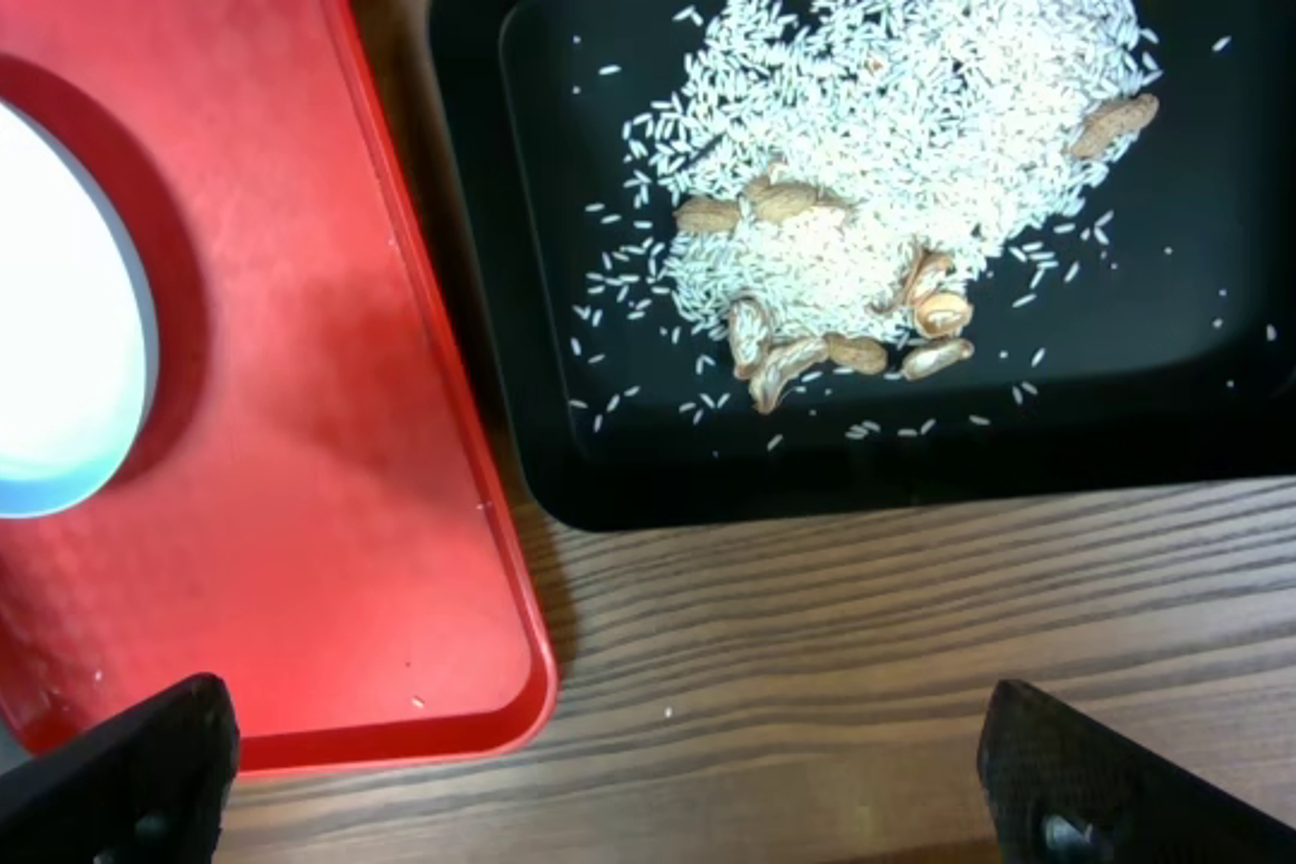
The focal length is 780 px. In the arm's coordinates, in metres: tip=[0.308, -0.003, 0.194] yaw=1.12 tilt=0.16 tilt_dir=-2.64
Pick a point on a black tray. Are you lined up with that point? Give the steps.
Black tray: pixel (1182, 399)
Going straight down, the gripper lands at: (684, 348)
Error right in the image ≈ 0.168 m
Error up in the image ≈ -0.011 m
Image right, in the arm's axes = (cos(yaw), sin(yaw)) = (cos(1.12), sin(1.12)) = (0.436, 0.900)
Image up, in the arm's axes = (-sin(yaw), cos(yaw)) = (-0.900, 0.436)
Move = error right × image right + error up × image up = 0.168 × (0.436, 0.900) + (-0.011) × (-0.900, 0.436) = (0.083, 0.146) m
Goal = tip + move = (0.308, -0.003) + (0.083, 0.146) = (0.391, 0.143) m
Distance to move = √(0.083² + 0.146²) = 0.168 m
Lined up (within 0.02 m)? 0.168 ≥ 0.02, so no
